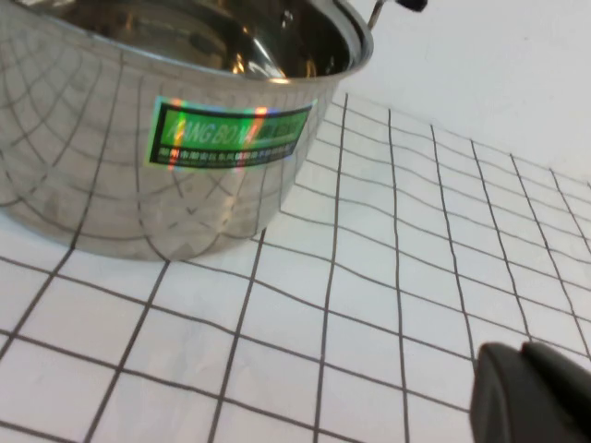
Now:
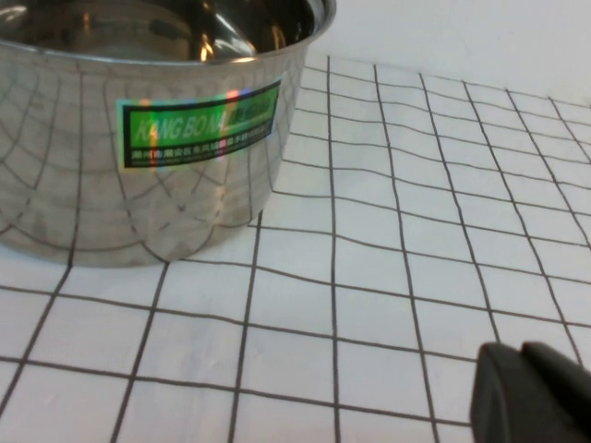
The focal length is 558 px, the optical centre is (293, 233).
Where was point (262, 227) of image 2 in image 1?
[264, 243]
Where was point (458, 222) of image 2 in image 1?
[452, 271]
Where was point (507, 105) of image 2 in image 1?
[510, 169]
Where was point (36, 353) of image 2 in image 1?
[27, 329]
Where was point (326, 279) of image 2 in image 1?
[320, 303]
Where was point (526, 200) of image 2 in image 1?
[519, 261]
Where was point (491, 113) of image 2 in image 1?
[494, 173]
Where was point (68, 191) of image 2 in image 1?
[90, 174]
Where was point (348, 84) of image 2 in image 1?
[362, 123]
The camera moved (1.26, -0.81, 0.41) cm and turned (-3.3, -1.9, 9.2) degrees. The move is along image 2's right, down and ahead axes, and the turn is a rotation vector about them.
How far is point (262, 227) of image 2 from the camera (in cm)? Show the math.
Same point in image 1: (264, 243)
Lens distortion: small
Corrected for the turn = (264, 243) rotated by (3.3, 1.9, -9.2) degrees = (282, 214)
Shift in x = 282 - 262 = 20 px
Pixels from centre = 282 - 293 = -11 px
Depth = (focal length * move right - pixels from centre * move ahead) / shift = (558 * 1.26 - (-11) * 0.41) / 20 = (703.08 - (-4.51)) / 20 = 707.59 / 20 = 35.4 cm
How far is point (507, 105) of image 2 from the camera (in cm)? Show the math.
Same point in image 1: (510, 169)
Lens distortion: small
Corrected for the turn = (510, 169) rotated by (3.3, 1.9, -9.2) degrees = (518, 99)
Shift in x = 518 - 507 = 11 px
Pixels from centre = 518 - 293 = 225 px
Depth = (focal length * move right - pixels from centre * move ahead) / shift = (558 * 1.26 - 225 * 0.41) / 11 = (703.08 - 92.25) / 11 = 610.83 / 11 = 55.5 cm
